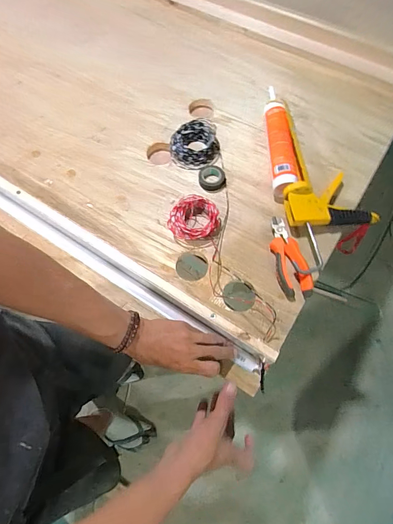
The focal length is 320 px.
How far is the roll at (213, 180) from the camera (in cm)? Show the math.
Edge pixels: (198, 178), (226, 178)
Physical size ≈ 5.6 cm
Apparent size = 226 - 198 = 28 px
Distance = focal length × physical size / apparent size = 320 × 5.6 / 28 = 64.0 cm
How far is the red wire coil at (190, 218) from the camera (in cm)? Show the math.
Edge pixels: (167, 220), (220, 220)
Physical size ≈ 9.9 cm
Apparent size = 220 - 167 = 53 px
Distance = focal length × physical size / apparent size = 320 × 9.9 / 53 = 59.8 cm
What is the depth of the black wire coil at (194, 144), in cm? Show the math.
Edge pixels: (195, 118), (195, 170)
Physical size ≈ 10.5 cm
Apparent size = 170 - 118 = 52 px
Distance = focal length × physical size / apparent size = 320 × 10.5 / 52 = 64.6 cm
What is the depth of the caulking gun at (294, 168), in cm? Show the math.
Edge pixels: (268, 89), (378, 221)
Physical size ≈ 34.1 cm
Apparent size = √((378 - 268)² + (221 - 89)²) = 172 px
Distance = focal length × physical size / apparent size = 320 × 34.1 / 172 = 63.4 cm
